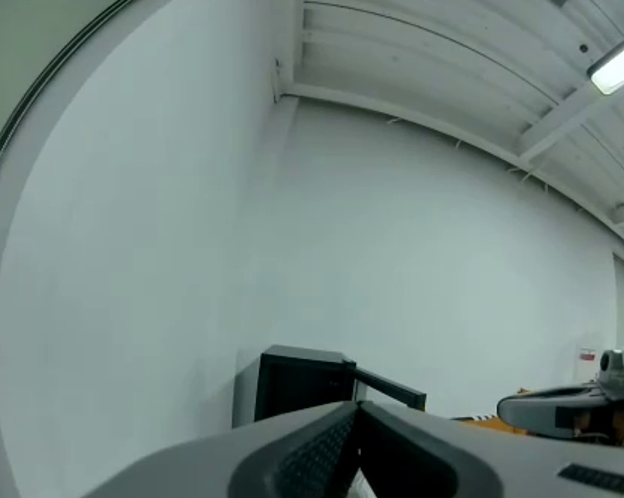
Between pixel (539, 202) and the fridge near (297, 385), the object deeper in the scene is pixel (539, 202).
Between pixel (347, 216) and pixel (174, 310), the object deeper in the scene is pixel (347, 216).
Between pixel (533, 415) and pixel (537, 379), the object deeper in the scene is pixel (537, 379).
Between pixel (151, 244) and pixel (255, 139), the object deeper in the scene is pixel (255, 139).
